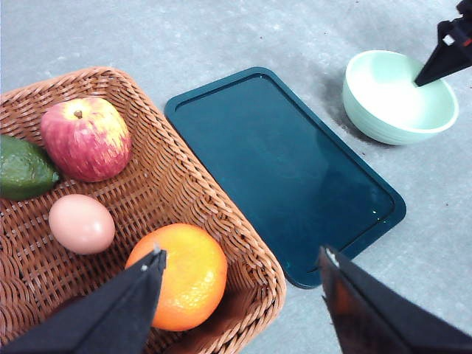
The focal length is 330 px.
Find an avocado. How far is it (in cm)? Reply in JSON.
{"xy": [28, 172], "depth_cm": 28.4}
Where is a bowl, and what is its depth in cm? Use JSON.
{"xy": [397, 112], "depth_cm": 44.9}
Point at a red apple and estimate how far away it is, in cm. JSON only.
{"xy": [84, 132], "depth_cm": 27.7}
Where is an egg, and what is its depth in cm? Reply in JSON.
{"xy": [81, 223], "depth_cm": 26.6}
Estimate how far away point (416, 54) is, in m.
0.55
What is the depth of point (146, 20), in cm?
50.2
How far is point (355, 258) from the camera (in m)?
0.34
